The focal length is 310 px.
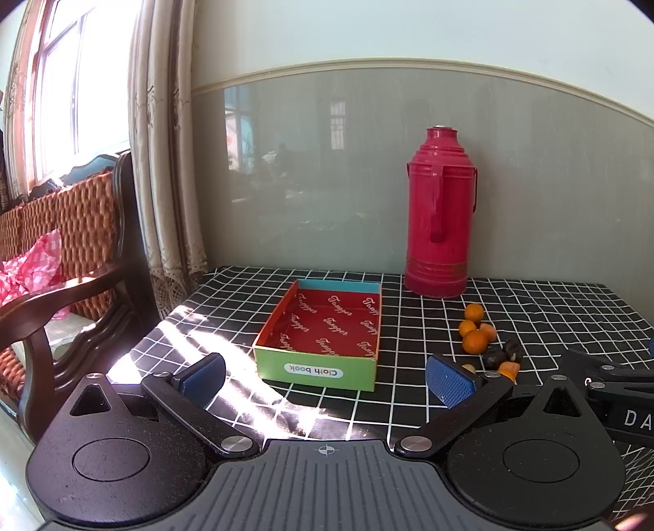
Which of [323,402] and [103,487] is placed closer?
[103,487]

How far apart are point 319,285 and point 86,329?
686 mm

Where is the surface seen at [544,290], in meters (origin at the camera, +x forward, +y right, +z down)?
(0.634, 0.555, 0.020)

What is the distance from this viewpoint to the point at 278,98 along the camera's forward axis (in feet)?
2.257

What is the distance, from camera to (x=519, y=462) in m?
0.047

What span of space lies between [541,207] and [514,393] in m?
0.776

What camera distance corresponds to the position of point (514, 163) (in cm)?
61.4

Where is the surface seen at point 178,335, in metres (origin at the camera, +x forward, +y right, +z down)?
(0.521, -0.278, 0.099)

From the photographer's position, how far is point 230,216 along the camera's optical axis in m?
0.838

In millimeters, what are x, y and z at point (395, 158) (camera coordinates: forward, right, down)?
(686, 167, -300)

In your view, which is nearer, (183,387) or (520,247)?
(183,387)

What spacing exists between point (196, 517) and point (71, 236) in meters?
1.208

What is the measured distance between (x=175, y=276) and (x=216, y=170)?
1.056 feet

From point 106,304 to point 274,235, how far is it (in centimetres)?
59.2

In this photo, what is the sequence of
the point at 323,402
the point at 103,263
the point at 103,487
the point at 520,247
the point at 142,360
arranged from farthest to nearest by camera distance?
the point at 103,263 → the point at 520,247 → the point at 142,360 → the point at 323,402 → the point at 103,487

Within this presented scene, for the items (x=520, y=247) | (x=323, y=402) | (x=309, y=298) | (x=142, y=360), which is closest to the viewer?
(x=323, y=402)

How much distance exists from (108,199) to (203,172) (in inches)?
12.92

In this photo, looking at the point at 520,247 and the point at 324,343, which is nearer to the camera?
the point at 324,343

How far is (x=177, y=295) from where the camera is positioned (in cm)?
78.7

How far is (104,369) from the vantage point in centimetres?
66.6

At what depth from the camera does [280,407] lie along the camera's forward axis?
0.367m

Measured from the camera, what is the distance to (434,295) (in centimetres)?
63.8

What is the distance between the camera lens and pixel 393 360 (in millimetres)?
453
